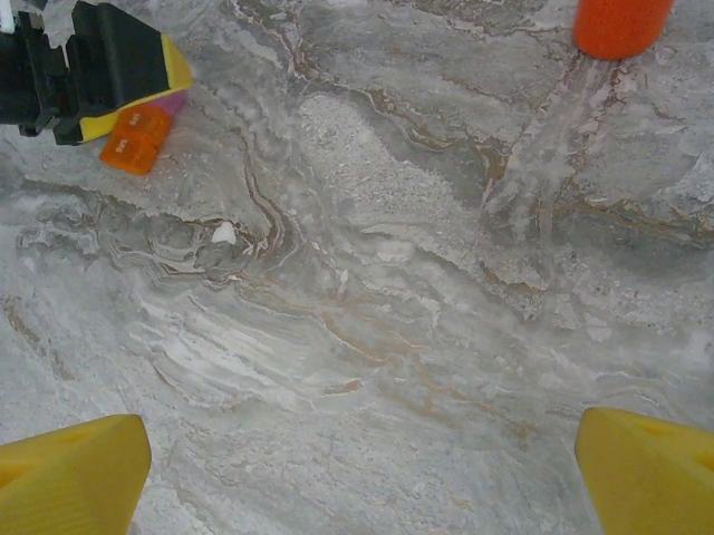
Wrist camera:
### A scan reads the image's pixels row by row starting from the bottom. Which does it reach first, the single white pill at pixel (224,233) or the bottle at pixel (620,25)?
The single white pill.

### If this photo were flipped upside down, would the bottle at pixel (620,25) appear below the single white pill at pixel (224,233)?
Yes.

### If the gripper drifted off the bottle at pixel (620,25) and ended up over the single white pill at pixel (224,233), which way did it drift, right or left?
Left.

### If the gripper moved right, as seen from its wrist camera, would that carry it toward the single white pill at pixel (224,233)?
No.

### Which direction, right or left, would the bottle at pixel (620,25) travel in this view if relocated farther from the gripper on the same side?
Right.

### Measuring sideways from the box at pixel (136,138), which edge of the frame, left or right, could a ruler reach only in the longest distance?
Right.

